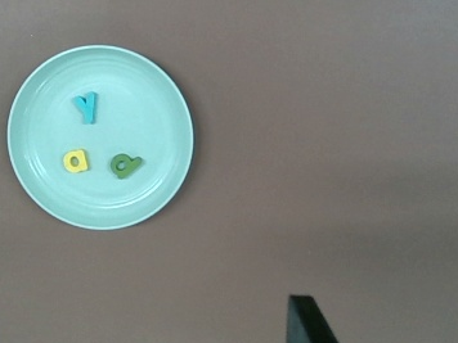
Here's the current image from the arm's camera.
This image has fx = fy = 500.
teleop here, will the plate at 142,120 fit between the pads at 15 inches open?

Yes.

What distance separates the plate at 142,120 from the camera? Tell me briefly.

Somewhere near 21.5 inches.

